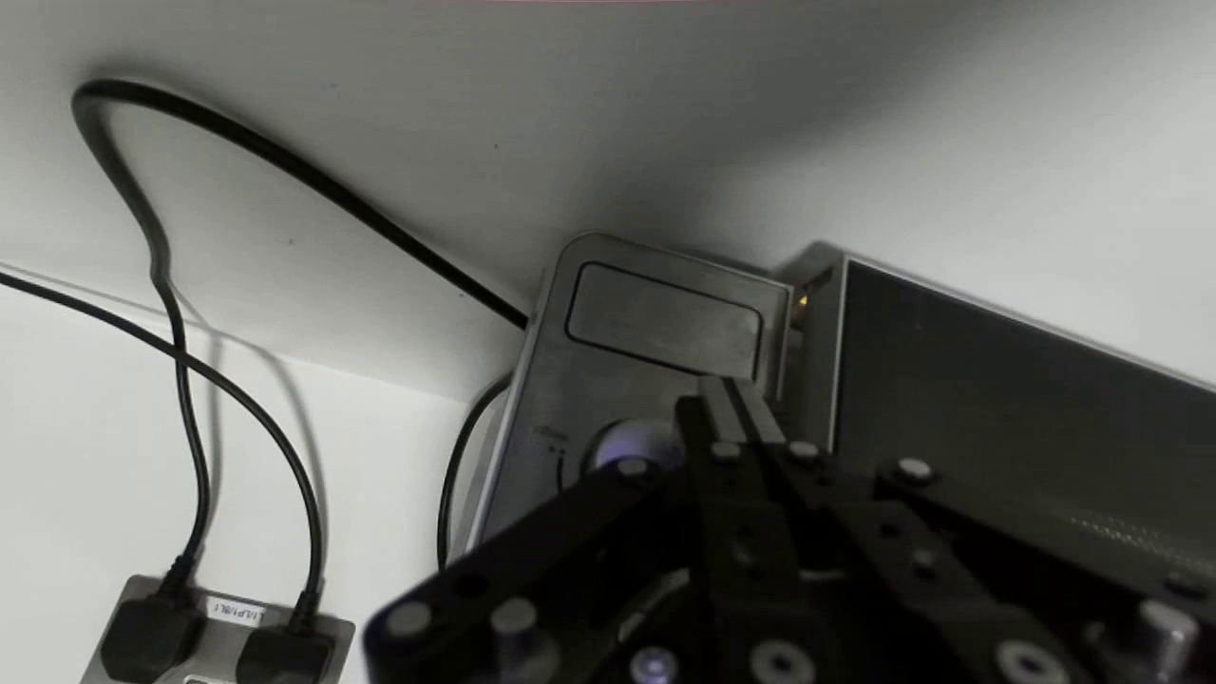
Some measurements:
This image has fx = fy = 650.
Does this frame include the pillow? no
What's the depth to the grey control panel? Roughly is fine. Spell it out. one hundred ninety millimetres
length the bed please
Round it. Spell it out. no bed in this image
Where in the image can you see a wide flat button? (665, 318)
